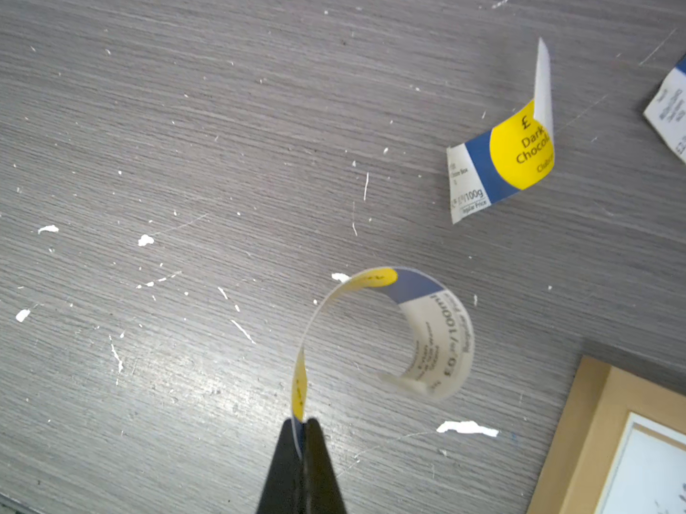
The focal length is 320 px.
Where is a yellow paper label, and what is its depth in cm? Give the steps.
Location: (520, 139)
Opposite edges: (507, 119), (536, 182)
Apparent size = sqrt((536 - 507)**2 + (182 - 119)**2) = 69 px
Actual size ~ 3.5 cm
Distance = focal length * actual size / apparent size = 320 * 3.5 / 69 = 16.2 cm
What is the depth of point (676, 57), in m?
0.18
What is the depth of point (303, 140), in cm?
20.6
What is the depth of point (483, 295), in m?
0.19
